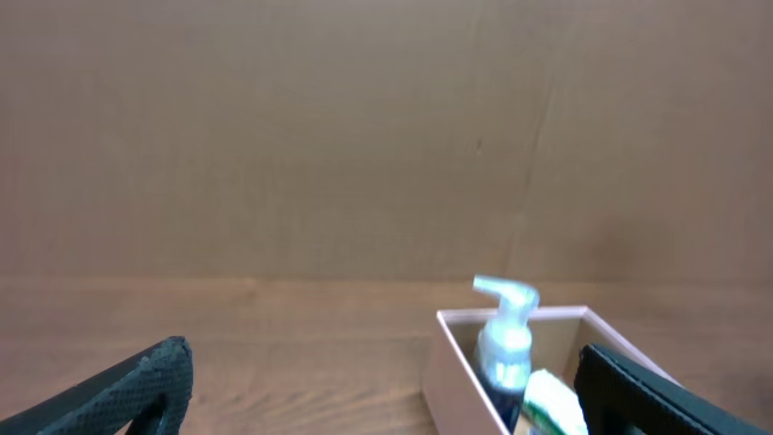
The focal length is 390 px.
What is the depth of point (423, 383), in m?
0.449
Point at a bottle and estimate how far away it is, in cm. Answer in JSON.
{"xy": [503, 349], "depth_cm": 33.3}
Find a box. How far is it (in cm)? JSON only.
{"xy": [568, 326], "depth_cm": 45.1}
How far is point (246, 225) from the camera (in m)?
0.597
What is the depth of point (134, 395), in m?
0.074
